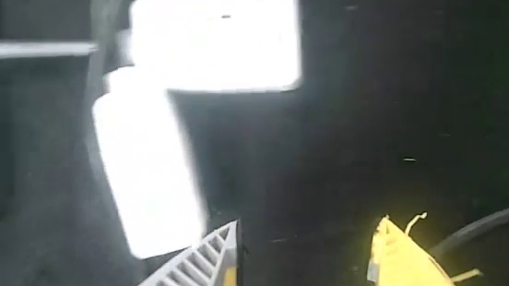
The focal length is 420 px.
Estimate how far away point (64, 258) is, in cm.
15.2
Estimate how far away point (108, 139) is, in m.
0.121
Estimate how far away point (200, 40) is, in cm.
12.6
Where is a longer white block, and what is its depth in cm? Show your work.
Pixel: (147, 173)
Endpoints: (120, 72), (174, 250)
Apparent span = sqrt((174 - 120)^2 + (250 - 72)^2) = 186 px
Real span ≈ 5.6 cm
Depth = focal length * real span / apparent span = 420 * 5.6 / 186 = 12.6 cm
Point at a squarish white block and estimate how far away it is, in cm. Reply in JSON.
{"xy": [217, 37], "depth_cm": 12.6}
